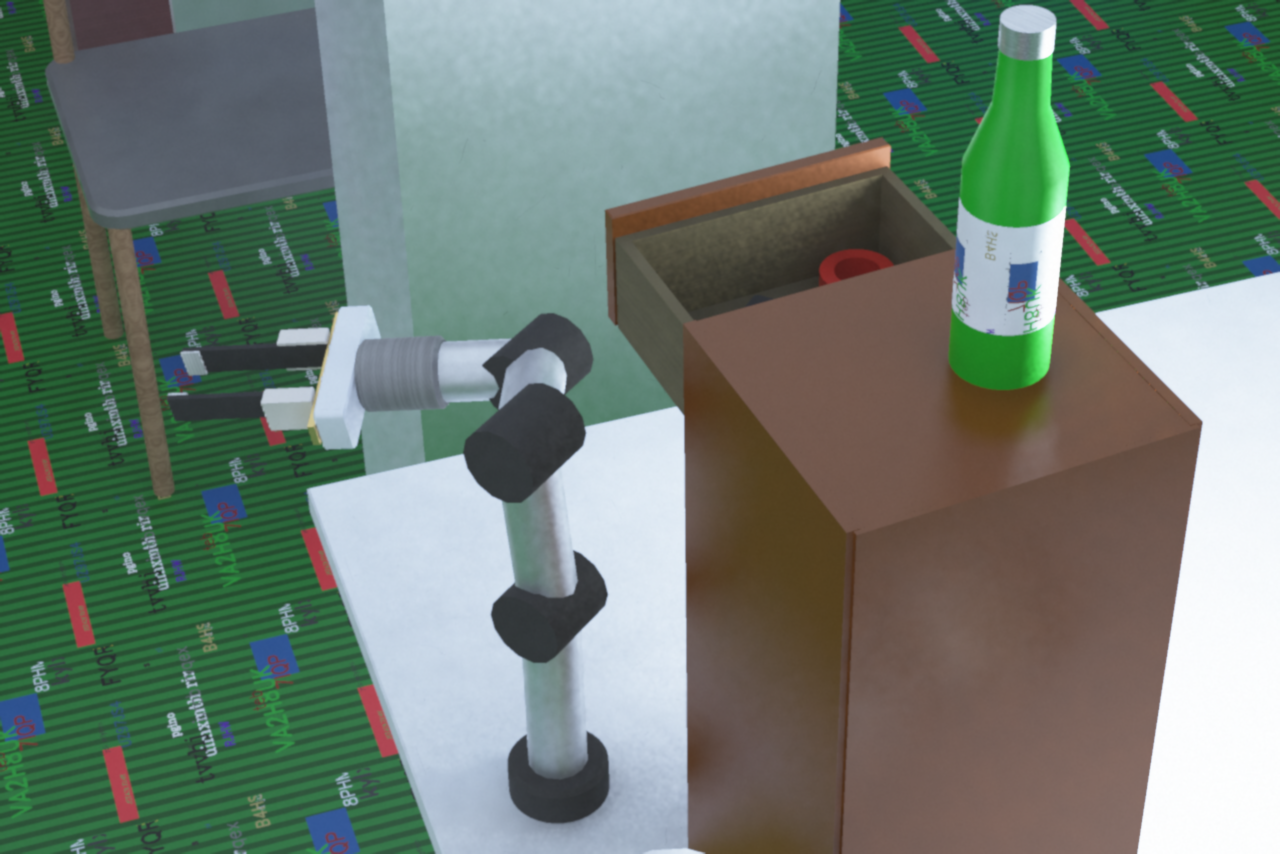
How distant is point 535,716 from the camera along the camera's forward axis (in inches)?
74.64

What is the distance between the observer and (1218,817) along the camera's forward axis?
1.94m

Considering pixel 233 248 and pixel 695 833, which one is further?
pixel 233 248

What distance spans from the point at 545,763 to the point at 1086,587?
0.54 m

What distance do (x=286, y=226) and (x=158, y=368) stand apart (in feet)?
1.27

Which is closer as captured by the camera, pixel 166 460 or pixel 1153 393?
pixel 1153 393

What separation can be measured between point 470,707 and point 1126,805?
579 millimetres

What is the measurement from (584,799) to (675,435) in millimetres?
469

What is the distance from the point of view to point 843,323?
1.57m

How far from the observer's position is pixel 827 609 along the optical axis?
147.9 cm

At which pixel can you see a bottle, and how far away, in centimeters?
(1011, 217), 144.3 centimeters

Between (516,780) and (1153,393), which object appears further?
(516,780)

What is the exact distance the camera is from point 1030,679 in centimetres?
155.8

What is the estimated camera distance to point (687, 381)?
62.86 inches

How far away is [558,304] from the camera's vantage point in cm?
283.4

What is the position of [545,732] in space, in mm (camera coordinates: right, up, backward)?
(-70, -225, -1901)

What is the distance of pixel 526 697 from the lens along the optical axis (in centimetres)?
189.5

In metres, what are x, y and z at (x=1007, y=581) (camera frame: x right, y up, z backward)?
(0.213, -0.090, -1.496)
